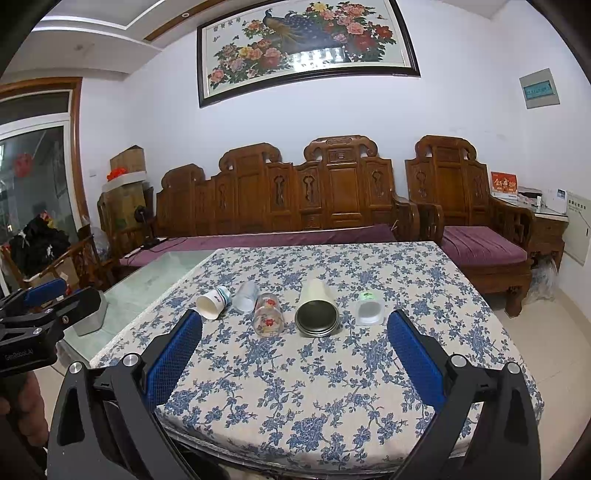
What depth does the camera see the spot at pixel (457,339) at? It's 35.3 centimetres away.
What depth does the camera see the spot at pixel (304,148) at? It's 156.4 centimetres away.
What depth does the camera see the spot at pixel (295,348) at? It's 43.0 centimetres away.
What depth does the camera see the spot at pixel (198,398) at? It's 31.0 centimetres away.
